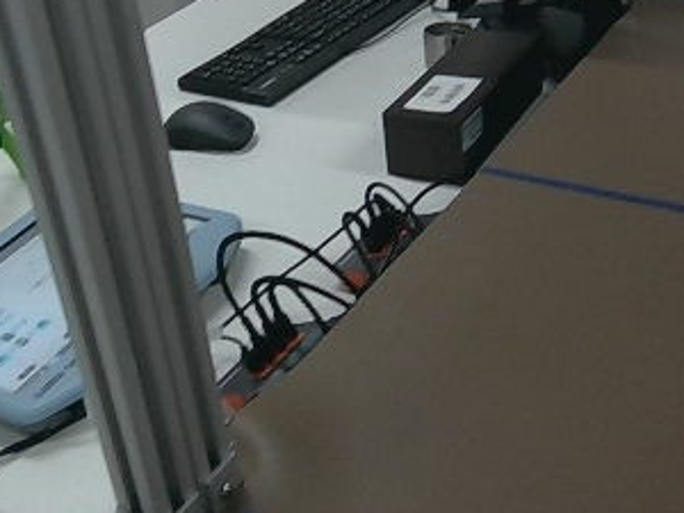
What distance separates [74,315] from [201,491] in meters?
0.131

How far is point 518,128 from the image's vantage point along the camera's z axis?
891 mm

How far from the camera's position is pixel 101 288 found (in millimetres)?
450

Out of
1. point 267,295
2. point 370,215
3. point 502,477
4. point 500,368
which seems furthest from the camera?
point 370,215

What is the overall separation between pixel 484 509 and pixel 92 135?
0.277 m

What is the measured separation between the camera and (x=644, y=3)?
43.09 inches

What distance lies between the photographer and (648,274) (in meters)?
0.707

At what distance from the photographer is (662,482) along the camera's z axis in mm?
558

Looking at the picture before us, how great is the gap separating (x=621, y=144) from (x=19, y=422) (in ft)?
1.652

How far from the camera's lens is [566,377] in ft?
2.061

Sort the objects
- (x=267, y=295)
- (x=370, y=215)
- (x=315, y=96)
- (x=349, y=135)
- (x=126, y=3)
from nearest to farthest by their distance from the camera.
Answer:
1. (x=126, y=3)
2. (x=267, y=295)
3. (x=370, y=215)
4. (x=349, y=135)
5. (x=315, y=96)

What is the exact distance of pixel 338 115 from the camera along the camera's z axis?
3.891 ft

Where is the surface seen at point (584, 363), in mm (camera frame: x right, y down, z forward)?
(138, 61, 639)

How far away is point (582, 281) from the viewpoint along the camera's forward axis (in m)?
0.705

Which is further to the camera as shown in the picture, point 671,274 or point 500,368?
point 671,274

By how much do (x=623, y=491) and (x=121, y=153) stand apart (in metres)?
0.303

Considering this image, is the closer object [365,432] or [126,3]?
[126,3]

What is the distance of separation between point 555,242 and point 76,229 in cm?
40.3

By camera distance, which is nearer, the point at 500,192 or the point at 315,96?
the point at 500,192

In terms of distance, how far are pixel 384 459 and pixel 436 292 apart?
0.509ft

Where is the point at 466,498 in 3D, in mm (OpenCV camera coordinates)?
(61, 121, 557)

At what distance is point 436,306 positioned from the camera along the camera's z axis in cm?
69.3

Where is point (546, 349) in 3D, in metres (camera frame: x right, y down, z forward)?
(0.119, 0.054, 0.651)
